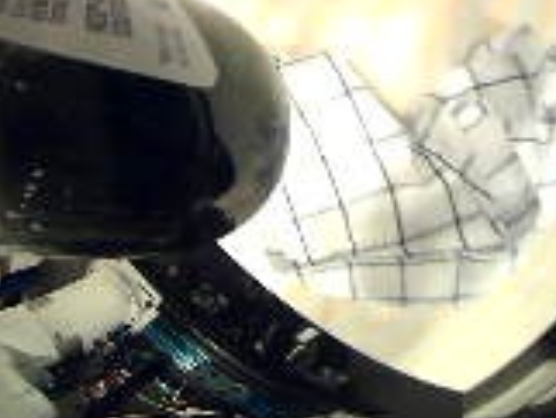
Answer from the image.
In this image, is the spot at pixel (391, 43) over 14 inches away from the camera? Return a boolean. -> False
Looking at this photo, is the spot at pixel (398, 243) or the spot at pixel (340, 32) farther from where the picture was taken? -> spot at pixel (398, 243)
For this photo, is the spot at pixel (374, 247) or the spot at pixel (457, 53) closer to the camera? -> spot at pixel (457, 53)
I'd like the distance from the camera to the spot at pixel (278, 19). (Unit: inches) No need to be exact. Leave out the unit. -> 11
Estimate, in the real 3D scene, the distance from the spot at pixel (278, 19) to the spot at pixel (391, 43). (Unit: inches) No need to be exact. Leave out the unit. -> 6
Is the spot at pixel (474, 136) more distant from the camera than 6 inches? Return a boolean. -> True
